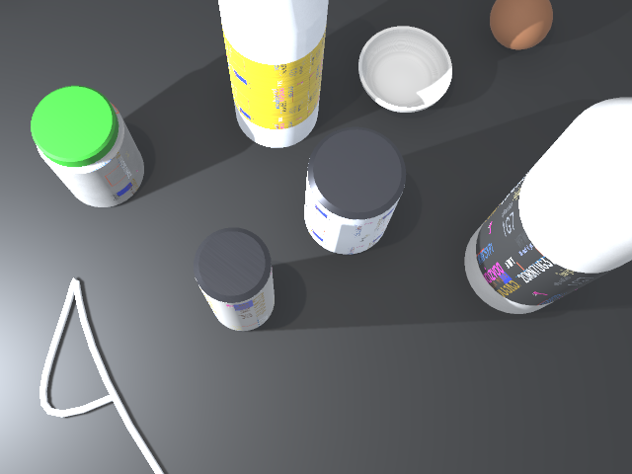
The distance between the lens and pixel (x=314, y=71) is 55.3 cm.
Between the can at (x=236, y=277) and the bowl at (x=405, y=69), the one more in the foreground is the can.
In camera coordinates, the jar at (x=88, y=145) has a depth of 53.6 cm.
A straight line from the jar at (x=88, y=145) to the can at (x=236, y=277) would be 15.8 cm long.
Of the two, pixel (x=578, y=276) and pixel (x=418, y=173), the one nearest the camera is pixel (x=578, y=276).
